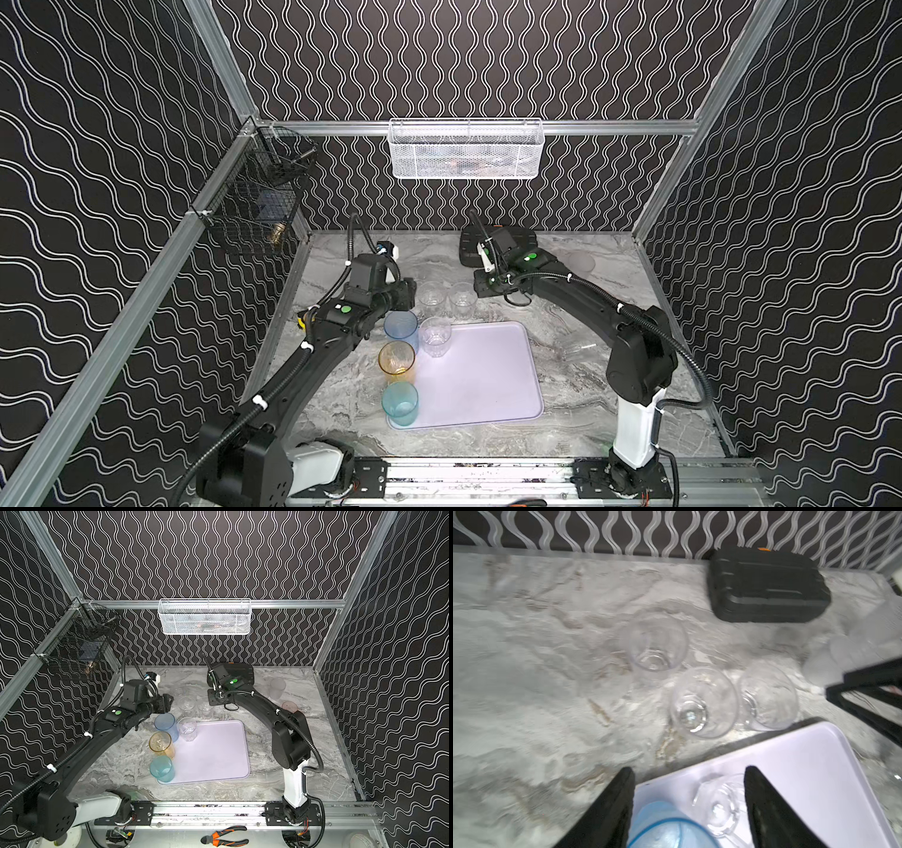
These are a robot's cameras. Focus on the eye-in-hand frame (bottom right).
**Question:** From the tips of the fingers, how far forward along the approach axis is the black case at (x=765, y=589)? Answer in meters. Tell me briefly.
**Answer:** About 0.328 m.

**Question:** sideways and vertical correction to aim the gripper at the black case at (x=765, y=589)? Answer in meters. Tell me briefly.
**Answer:** 0.138 m right and 0.038 m up, then it's aligned.

